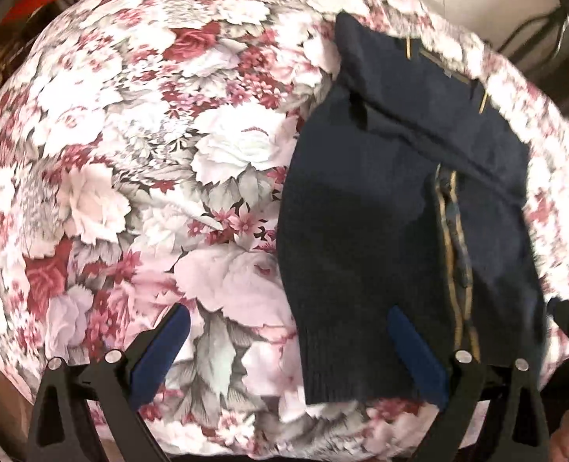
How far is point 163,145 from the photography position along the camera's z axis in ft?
0.598

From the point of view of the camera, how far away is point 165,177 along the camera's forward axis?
17.6 centimetres

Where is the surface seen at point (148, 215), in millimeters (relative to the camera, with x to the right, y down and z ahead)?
(-107, -13, 168)

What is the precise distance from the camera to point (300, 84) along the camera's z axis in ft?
0.672

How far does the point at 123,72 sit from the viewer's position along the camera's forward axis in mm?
191

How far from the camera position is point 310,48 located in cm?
21.2

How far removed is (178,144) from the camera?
18.4cm

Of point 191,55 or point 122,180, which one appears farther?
point 191,55

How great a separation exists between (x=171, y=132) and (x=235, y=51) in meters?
0.121

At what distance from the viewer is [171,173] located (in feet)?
0.582

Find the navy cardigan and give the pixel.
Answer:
(390, 225)

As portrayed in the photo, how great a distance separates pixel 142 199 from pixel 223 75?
147mm

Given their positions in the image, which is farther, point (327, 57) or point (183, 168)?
point (327, 57)

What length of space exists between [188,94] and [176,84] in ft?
0.082

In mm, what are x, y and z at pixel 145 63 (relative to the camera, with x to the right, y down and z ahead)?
(-164, -200, 199)

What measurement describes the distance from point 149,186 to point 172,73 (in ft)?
0.456

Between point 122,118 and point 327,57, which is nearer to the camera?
point 122,118

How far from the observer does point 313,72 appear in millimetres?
209
